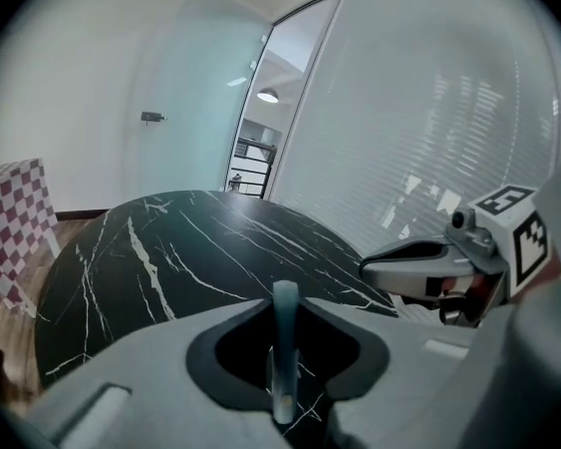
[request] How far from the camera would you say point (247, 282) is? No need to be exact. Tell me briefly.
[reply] Measured from the camera, point (247, 282) is 27 cm away.
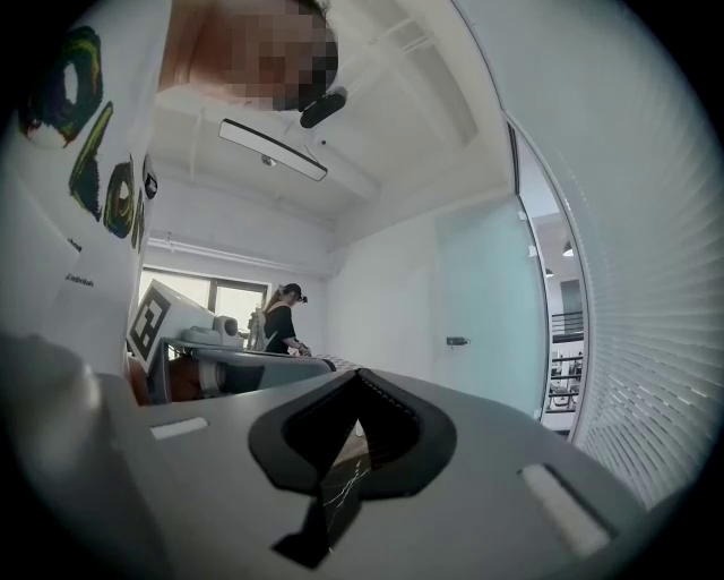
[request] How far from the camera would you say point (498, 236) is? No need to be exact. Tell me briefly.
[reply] Measured from the camera, point (498, 236) is 140 cm away.
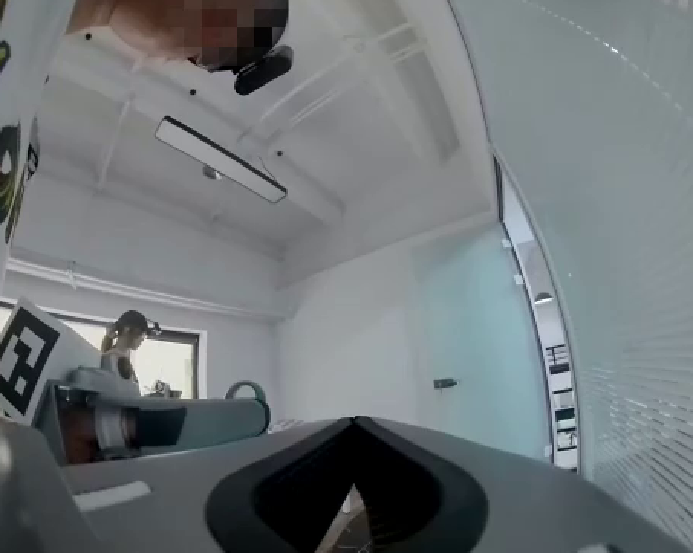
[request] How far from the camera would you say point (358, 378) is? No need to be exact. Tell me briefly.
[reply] Measured from the camera, point (358, 378) is 235 cm away.
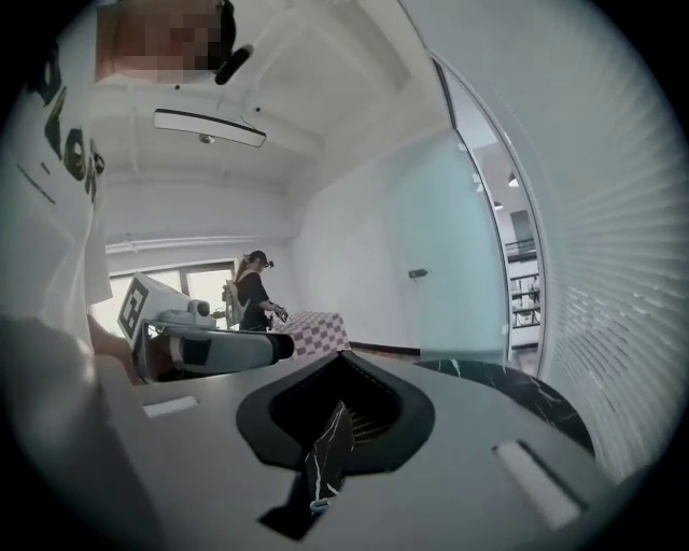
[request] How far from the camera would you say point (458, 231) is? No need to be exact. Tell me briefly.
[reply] Measured from the camera, point (458, 231) is 138 cm away.
